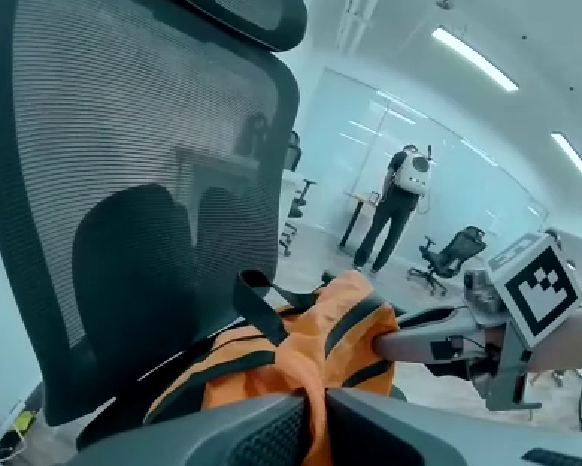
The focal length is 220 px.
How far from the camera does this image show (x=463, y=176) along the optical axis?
131.10 inches

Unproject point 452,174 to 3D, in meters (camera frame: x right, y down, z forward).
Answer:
(2.706, -1.123, 3.343)

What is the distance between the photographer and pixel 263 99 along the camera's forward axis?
0.418 metres

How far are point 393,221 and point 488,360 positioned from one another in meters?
2.569

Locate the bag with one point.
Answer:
[284,353]

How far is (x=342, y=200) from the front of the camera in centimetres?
356.3

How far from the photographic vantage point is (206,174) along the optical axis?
0.340 metres

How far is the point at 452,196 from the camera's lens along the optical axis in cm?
341.9

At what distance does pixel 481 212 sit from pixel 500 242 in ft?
2.919

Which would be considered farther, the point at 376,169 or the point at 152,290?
the point at 376,169

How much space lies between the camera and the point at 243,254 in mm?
430

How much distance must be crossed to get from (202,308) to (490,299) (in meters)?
0.390

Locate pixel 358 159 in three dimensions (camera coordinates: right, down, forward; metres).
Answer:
(1.023, -1.169, 3.417)

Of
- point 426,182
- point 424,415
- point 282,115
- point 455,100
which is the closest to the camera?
point 424,415

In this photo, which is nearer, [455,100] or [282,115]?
[282,115]

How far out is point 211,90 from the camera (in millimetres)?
321

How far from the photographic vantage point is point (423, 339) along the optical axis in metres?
0.163

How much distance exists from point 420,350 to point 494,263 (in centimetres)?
10.9
